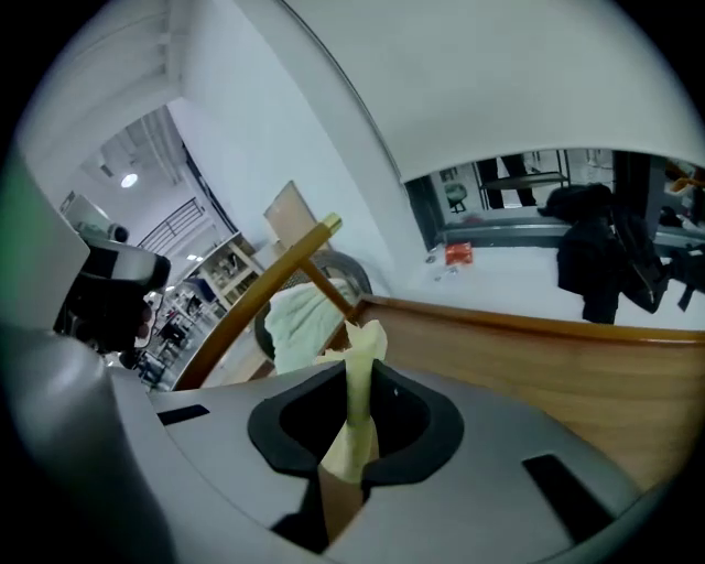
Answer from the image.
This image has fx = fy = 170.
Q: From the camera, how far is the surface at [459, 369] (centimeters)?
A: 13.0 centimeters
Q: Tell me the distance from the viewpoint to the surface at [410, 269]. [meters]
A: 0.690 meters
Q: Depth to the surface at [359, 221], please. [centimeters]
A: 57.7 centimeters
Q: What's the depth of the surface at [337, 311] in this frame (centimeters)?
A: 51.6 centimeters
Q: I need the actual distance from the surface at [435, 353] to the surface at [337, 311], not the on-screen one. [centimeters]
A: 39.0 centimeters
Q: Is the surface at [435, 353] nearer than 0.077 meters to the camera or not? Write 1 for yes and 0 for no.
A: 0
